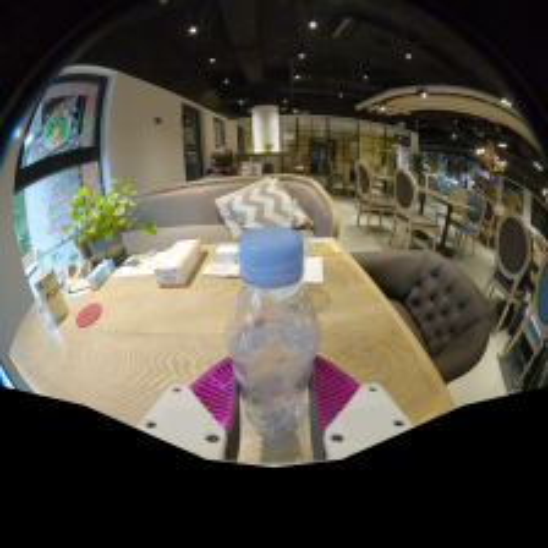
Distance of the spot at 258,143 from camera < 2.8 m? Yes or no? No.
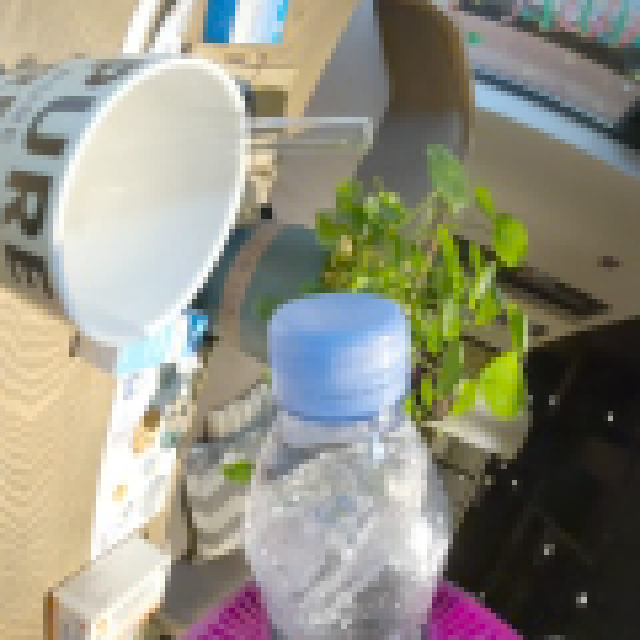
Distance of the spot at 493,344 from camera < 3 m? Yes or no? No.
